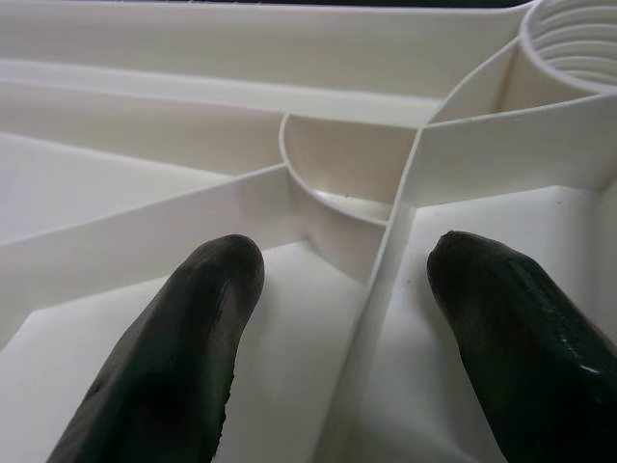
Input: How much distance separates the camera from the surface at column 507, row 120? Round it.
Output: The camera is 10 centimeters from the surface at column 507, row 120.
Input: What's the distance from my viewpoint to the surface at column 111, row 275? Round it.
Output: Its depth is about 14 centimeters.
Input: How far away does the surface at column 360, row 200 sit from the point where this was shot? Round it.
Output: Approximately 13 centimeters.
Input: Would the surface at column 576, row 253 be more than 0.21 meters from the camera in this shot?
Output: no
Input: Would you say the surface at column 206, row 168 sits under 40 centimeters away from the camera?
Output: yes
